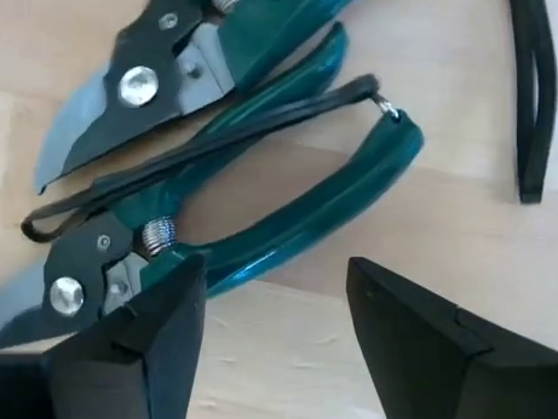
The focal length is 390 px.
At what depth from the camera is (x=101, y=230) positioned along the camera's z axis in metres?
0.12

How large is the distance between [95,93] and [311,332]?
0.338 feet

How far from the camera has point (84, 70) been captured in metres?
0.12

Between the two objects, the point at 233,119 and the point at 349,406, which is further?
the point at 349,406

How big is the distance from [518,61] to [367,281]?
3.37 inches

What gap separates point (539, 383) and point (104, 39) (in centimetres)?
13.9

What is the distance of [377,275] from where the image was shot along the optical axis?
94 millimetres

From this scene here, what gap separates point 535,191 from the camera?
0.13 metres

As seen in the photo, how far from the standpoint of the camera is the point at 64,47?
124 mm

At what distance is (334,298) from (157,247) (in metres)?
0.06

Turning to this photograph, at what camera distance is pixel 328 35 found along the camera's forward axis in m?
0.12

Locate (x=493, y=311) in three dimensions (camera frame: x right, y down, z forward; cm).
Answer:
(6.8, 3.3, 13.2)

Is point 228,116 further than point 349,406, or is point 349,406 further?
point 349,406

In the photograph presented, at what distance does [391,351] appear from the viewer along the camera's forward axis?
0.277ft

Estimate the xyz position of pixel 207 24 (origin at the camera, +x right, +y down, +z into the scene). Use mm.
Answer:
(-21, -53, 111)

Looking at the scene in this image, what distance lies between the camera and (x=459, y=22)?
0.12 m

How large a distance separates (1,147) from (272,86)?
0.10 m

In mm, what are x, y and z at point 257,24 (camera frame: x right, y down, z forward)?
(-6, -52, 109)

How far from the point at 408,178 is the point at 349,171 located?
2.4 cm

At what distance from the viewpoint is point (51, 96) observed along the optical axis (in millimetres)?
126
